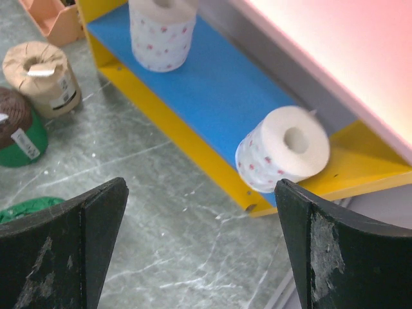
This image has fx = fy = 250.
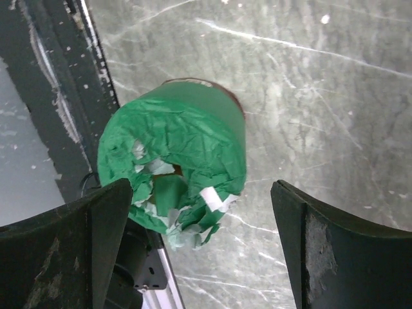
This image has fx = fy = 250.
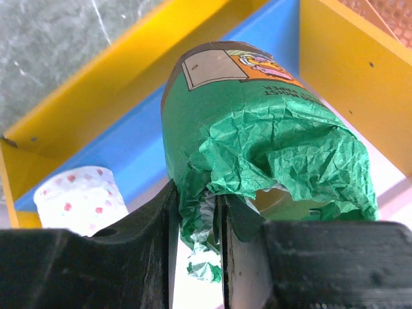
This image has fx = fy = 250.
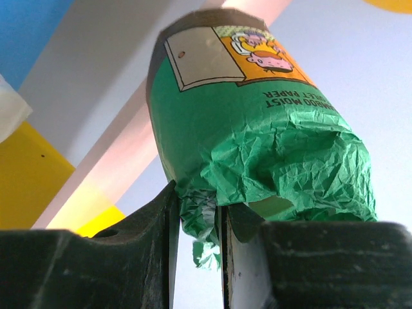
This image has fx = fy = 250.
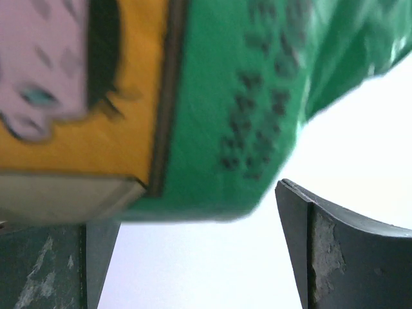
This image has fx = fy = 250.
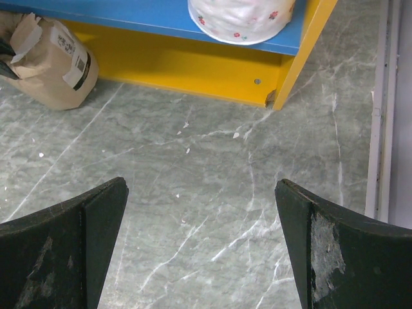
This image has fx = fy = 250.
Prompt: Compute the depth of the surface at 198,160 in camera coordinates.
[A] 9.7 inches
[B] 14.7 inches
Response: [B] 14.7 inches

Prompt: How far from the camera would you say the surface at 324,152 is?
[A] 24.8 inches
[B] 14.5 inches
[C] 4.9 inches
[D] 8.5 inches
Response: [B] 14.5 inches

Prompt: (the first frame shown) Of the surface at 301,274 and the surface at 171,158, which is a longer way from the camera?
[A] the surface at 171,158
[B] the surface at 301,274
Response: [A] the surface at 171,158

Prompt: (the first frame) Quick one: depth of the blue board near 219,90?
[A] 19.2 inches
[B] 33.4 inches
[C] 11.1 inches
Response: [A] 19.2 inches

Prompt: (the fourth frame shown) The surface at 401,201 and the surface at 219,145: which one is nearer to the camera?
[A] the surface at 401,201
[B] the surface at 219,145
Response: [B] the surface at 219,145

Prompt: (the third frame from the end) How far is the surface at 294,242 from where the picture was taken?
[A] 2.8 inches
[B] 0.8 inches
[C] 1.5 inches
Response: [C] 1.5 inches

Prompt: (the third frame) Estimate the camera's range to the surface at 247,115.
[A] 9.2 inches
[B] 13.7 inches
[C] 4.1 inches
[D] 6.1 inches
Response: [C] 4.1 inches

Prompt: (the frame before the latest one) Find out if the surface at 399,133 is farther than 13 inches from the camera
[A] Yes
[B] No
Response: [A] Yes

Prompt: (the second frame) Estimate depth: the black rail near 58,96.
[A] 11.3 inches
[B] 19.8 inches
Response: [A] 11.3 inches

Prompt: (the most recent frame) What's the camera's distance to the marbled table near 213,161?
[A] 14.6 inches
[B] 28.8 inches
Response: [A] 14.6 inches

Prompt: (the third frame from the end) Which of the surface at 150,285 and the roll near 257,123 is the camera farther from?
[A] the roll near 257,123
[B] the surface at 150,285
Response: [A] the roll near 257,123

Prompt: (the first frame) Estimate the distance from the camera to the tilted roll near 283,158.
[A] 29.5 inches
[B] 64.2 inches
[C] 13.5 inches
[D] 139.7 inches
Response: [C] 13.5 inches

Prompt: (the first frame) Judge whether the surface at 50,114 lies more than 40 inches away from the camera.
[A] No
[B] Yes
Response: [A] No

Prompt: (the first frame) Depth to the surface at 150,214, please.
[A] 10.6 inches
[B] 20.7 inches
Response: [B] 20.7 inches

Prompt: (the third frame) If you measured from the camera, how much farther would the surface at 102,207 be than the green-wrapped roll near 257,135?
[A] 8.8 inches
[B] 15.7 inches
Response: [A] 8.8 inches

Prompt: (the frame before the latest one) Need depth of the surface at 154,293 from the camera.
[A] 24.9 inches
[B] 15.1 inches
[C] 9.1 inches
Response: [B] 15.1 inches

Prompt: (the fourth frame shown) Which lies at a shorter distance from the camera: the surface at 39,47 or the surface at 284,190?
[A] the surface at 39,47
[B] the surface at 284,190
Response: [B] the surface at 284,190

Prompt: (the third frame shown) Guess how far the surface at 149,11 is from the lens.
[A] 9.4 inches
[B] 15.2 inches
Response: [B] 15.2 inches

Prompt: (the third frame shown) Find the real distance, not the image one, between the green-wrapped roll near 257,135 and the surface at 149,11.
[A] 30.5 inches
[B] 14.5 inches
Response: [B] 14.5 inches

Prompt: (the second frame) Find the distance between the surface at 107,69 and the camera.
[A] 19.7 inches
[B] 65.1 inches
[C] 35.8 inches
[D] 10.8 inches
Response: [D] 10.8 inches

